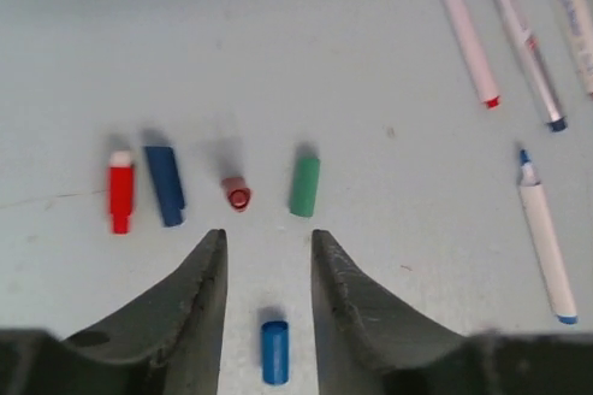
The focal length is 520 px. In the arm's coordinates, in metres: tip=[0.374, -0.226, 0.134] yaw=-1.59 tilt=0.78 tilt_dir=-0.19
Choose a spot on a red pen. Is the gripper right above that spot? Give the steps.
Red pen: at (119, 163)
Where the gripper would land: (238, 194)
Error right in the picture ≈ -0.054 m
Error up in the picture ≈ 0.014 m
Picture right, in the arm's axes = (cos(yaw), sin(yaw)) = (cos(-1.59), sin(-1.59)) = (-0.019, -1.000)
Picture up, in the arm's axes = (-sin(yaw), cos(yaw)) = (1.000, -0.019)
Move = error right × picture right + error up × picture up = -0.054 × (-0.019, -1.000) + 0.014 × (1.000, -0.019) = (0.015, 0.054) m
New position = tip + move = (0.374, -0.226) + (0.015, 0.054) = (0.389, -0.172) m
Length of the move = √(0.015² + 0.054²) = 0.056 m
Lined up (within 0.02 m)? 0.056 ≥ 0.02, so no
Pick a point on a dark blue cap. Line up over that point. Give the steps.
Dark blue cap: at (162, 165)
Where the gripper would land: (238, 194)
Error right in the picture ≈ -0.034 m
Error up in the picture ≈ 0.012 m
Picture right, in the arm's axes = (cos(yaw), sin(yaw)) = (cos(-1.59), sin(-1.59)) = (-0.019, -1.000)
Picture up, in the arm's axes = (-sin(yaw), cos(yaw)) = (1.000, -0.019)
Move = error right × picture right + error up × picture up = -0.034 × (-0.019, -1.000) + 0.012 × (1.000, -0.019) = (0.013, 0.034) m
New position = tip + move = (0.374, -0.226) + (0.013, 0.034) = (0.387, -0.192) m
Length of the move = √(0.013² + 0.034²) = 0.036 m
Lined up to begin with (within 0.02 m)? 0.036 ≥ 0.02, so no
